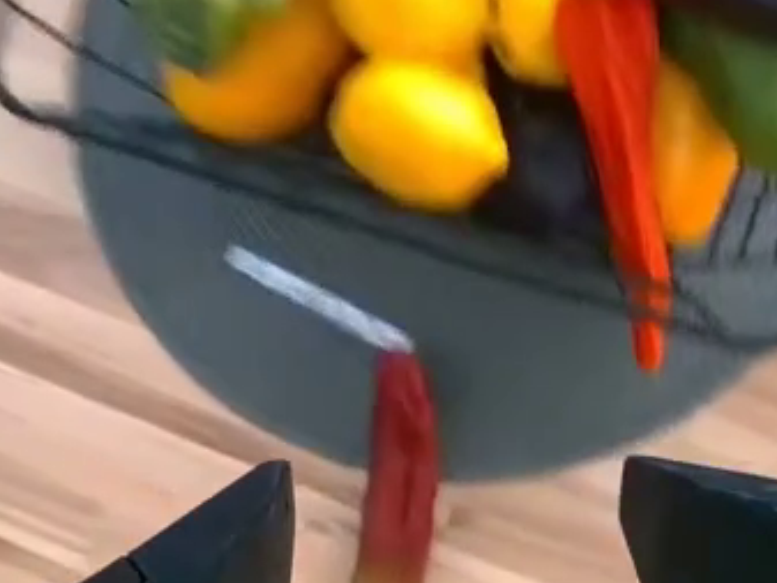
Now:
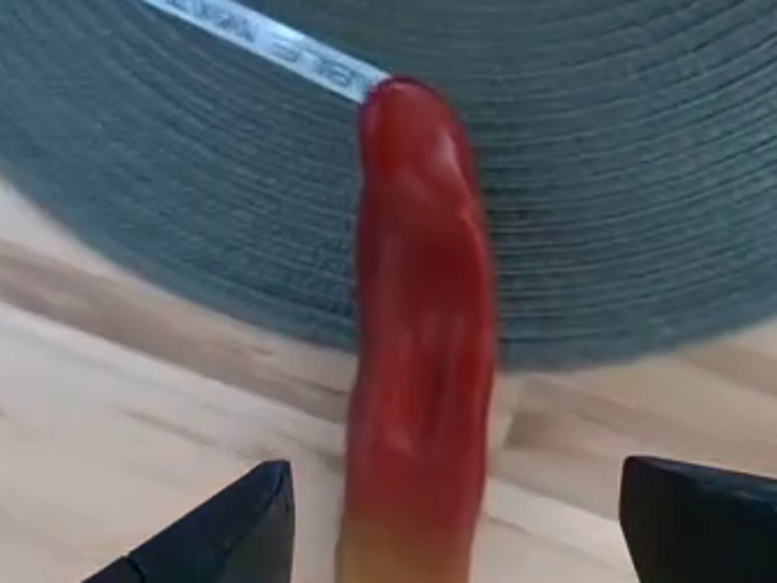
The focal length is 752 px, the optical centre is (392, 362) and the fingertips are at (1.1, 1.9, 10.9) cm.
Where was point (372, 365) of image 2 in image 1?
[375, 477]
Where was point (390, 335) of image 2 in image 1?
[386, 465]
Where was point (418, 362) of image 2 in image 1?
[400, 477]
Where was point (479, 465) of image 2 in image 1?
[429, 533]
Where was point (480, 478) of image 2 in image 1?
[429, 540]
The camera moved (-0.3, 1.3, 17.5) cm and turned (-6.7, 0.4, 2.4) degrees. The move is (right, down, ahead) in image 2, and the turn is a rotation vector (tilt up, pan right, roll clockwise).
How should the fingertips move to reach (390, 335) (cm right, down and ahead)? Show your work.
Match in image 1: (386, 465)
Lens distortion: small
With the camera's turn undone = (386, 465) rotated by (6.7, -0.4, -2.4) degrees = (383, 377)
Shift in y = 377 - 335 = 42 px
Pixels from centre = 377 - 362 = 15 px
Depth = (focal length * move down - pixels from centre * move ahead) / shift = (752 * 1.3 - 15 * 17.5) / 42 = (977.6 - 262.5) / 42 = 715.1 / 42 = 17.0 cm
Right of the camera = (x - centre x) * depth / focal length = (390 - 392) * 17.0 / 752 = 0.0 cm
Down from the camera = (y - centre y) * depth / focal length = (335 - 362) * 17.0 / 752 = -0.6 cm
Offset = (right, down, depth) - fingertips = (0.0, -0.6, 17.0) - (1.1, 1.9, 10.9) = (-1.1, -2.5, 6.1) cm
Between the fingers? no
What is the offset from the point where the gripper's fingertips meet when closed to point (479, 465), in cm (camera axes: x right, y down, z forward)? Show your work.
Match in image 1: (429, 533)
Lens distortion: small
With the camera's turn undone = (429, 533) rotated by (6.7, -0.4, -2.4) degrees = (428, 441)
Shift in x = 428 - 479 = -51 px
Pixels from centre = 428 - 392 = 36 px
Depth = (focal length * move right - pixels from centre * move ahead) / shift = (752 * (-0.3) - 36 * 17.5) / (-51) = (-225.6 - 630) / (-51) = -855.6 / (-51) = 16.8 cm
Right of the camera = (x - centre x) * depth / focal length = (479 - 392) * 16.8 / 752 = 1.9 cm
Down from the camera = (y - centre y) * depth / focal length = (465 - 362) * 16.8 / 752 = 2.3 cm
Offset = (right, down, depth) - fingertips = (1.9, 2.3, 16.8) - (1.1, 1.9, 10.9) = (0.8, 0.4, 5.9) cm
Between the fingers? no
